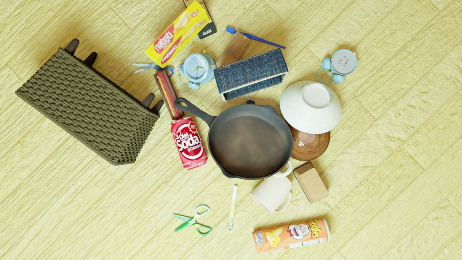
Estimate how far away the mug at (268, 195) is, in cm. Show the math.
Edge pixels: (260, 206), (288, 179)
Actual span across the line of sight: about 11.2 cm
Span in pixels = sqrt((288 - 260)^2 + (206 - 179)^2) = 39 px
Focal length: about 330 px
Depth = focal length * actual span / span in pixels = 330 * 11.2 / 39 = 94.8 cm
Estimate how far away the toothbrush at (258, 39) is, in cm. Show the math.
Edge pixels: (225, 28), (285, 48)
Actual span across the line of sight: about 18.6 cm
Span in pixels = sqrt((285 - 225)^2 + (48 - 28)^2) = 63 px
Depth = focal length * actual span / span in pixels = 330 * 18.6 / 63 = 97.4 cm
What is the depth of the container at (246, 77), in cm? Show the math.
Edge pixels: (217, 86), (285, 63)
Actual span across the line of sight: about 20.0 cm
Span in pixels = sqrt((285 - 217)^2 + (86 - 63)^2) = 72 px
Depth = focal length * actual span / span in pixels = 330 * 20.0 / 72 = 91.7 cm
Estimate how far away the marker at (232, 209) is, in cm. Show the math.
Edge pixels: (235, 184), (229, 230)
Actual span across the line of sight: about 13.8 cm
Span in pixels = sqrt((235 - 229)^2 + (230 - 184)^2) = 46 px
Depth = focal length * actual span / span in pixels = 330 * 13.8 / 46 = 99.0 cm
